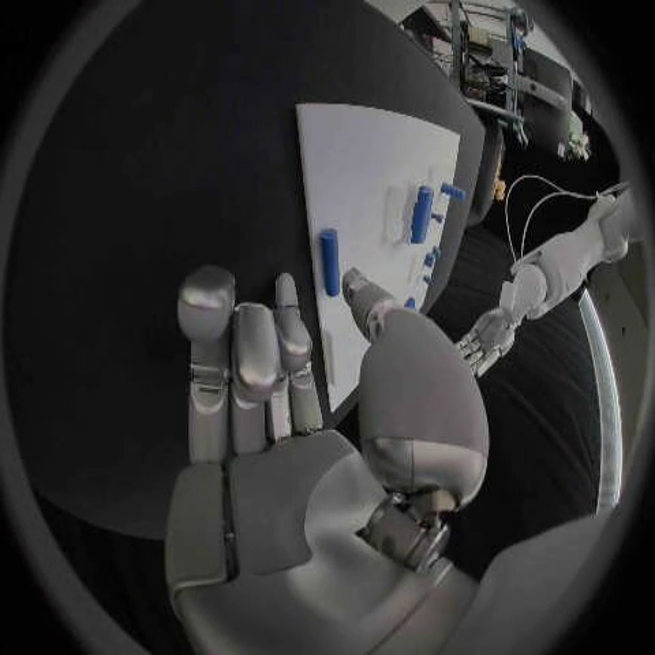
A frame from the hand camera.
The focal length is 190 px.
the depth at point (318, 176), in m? 0.13 m
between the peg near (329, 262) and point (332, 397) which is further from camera Point (332, 397)
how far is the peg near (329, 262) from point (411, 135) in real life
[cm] 17 cm
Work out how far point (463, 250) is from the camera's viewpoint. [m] 1.57 m
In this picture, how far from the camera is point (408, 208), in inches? 8 in
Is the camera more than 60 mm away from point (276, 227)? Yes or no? Yes
